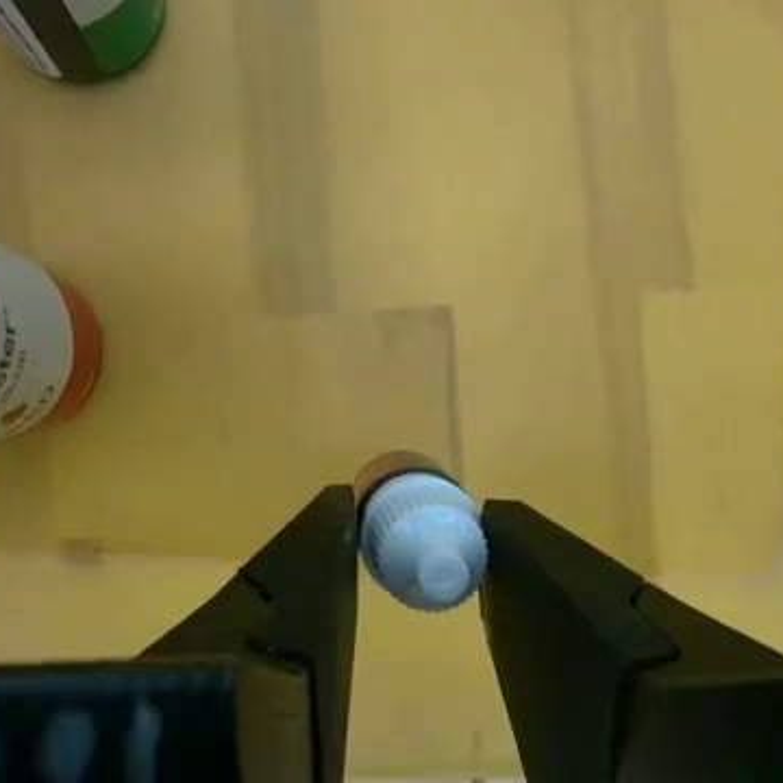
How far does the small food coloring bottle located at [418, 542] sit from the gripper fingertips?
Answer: Something like 24 mm.
